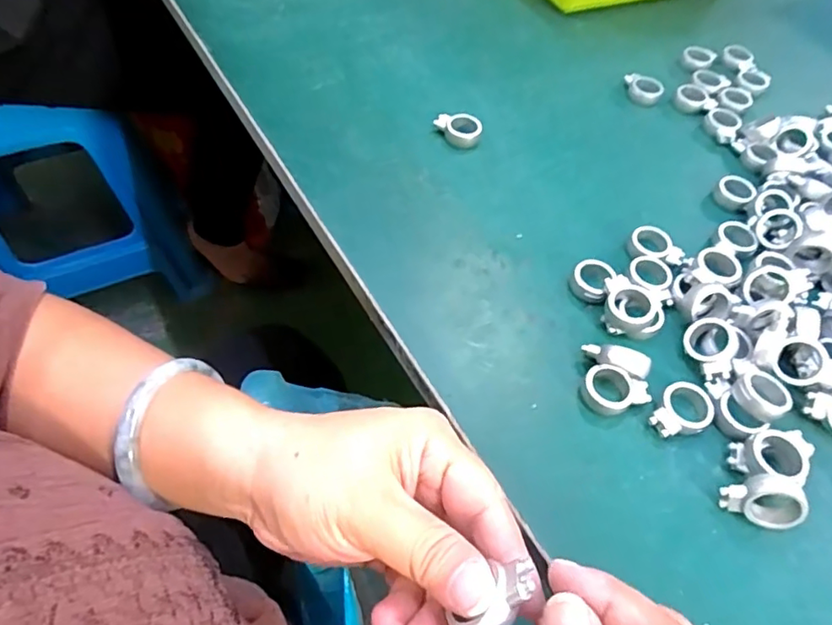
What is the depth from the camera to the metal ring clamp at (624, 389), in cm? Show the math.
Edges: (580, 395), (650, 395)
Real size across the view ≈ 3.6 cm
Size in pixels = 650 − 580 = 70 px
Focal length ≈ 560 px
Depth = focal length × real size / size in pixels = 560 × 3.6 / 70 = 28.8 cm
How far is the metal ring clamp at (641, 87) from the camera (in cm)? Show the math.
Edges: (626, 89), (664, 89)
Real size across the view ≈ 3.1 cm
Size in pixels = 664 − 626 = 38 px
Depth = focal length × real size / size in pixels = 560 × 3.1 / 38 = 45.7 cm
